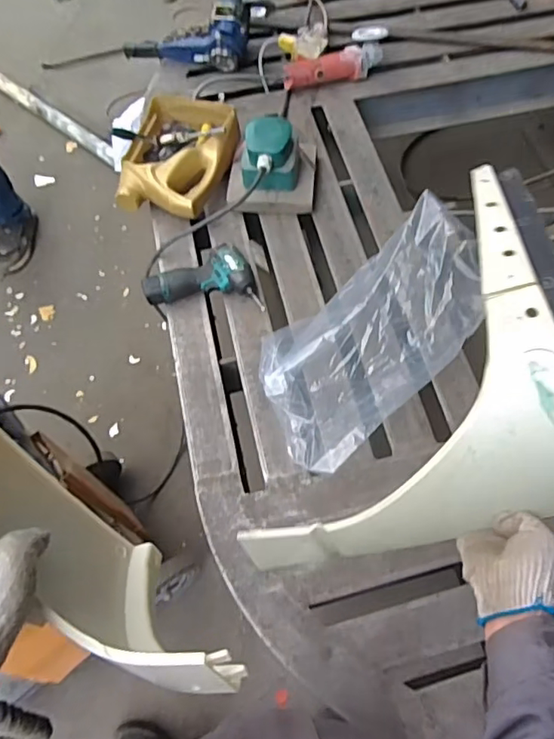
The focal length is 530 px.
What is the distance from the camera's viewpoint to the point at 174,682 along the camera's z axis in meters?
0.409

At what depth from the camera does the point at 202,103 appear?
1284 mm

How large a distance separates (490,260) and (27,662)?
48.20 inches

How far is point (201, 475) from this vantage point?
0.929 m

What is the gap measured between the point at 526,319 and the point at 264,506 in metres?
0.559

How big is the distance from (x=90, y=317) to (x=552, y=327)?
154.6 cm

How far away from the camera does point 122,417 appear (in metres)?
1.585

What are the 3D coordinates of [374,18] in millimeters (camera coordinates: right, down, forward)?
(284, -1009, 1531)

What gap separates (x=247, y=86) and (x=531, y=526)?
1.308 meters

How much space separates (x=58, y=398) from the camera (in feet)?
5.443

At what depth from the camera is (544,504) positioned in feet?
1.647

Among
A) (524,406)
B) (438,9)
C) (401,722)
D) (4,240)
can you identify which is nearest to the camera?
(524,406)

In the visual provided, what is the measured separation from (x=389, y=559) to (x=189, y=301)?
61.9 cm

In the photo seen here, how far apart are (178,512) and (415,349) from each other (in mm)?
808

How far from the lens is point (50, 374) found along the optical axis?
1701 mm

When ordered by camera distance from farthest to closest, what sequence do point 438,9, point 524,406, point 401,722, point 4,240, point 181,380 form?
point 4,240
point 438,9
point 181,380
point 401,722
point 524,406

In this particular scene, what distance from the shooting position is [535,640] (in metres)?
0.429

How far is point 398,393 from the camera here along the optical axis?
0.935 metres

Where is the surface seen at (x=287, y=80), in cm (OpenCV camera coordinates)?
(3.0, -72.3, 135.0)

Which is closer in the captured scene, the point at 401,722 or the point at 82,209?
the point at 401,722

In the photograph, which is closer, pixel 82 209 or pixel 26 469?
pixel 26 469

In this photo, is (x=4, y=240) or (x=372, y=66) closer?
(x=372, y=66)

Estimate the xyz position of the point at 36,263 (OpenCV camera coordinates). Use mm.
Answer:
(-790, -348, 1859)
